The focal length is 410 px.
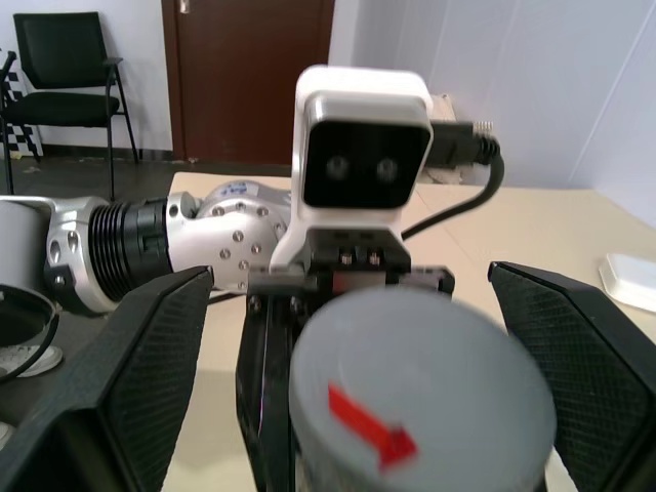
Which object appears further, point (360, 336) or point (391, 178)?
point (391, 178)

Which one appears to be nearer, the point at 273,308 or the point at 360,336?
the point at 360,336

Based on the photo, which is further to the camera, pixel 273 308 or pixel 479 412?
pixel 273 308

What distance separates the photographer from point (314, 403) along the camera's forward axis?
68 mm

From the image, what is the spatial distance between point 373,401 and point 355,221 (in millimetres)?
96

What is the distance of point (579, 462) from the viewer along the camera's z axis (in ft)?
0.226

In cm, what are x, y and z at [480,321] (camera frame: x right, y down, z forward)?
(3.6, 1.8, 9.2)

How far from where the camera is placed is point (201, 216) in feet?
0.720

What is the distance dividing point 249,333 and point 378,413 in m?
0.067

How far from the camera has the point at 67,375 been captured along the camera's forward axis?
58mm

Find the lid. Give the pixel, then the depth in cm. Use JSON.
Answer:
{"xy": [420, 411], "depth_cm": 6.8}

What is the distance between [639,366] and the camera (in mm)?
60

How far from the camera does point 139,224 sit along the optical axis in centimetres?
21.7

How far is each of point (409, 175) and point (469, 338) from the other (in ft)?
0.230

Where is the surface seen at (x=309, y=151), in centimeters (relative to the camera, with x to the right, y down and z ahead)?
(-0.4, -2.9, 13.0)

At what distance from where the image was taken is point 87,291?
217mm

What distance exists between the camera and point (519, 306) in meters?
0.088

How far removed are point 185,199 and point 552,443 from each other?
0.201 m
